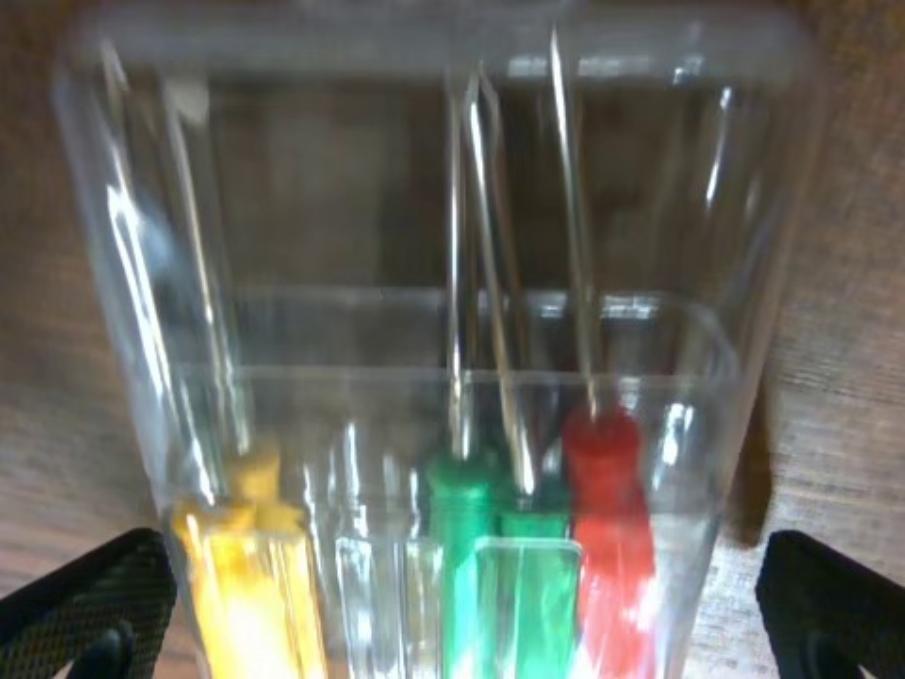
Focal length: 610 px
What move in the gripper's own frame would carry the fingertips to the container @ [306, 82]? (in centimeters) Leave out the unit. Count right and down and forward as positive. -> [-1.9, -6.8, 0.8]
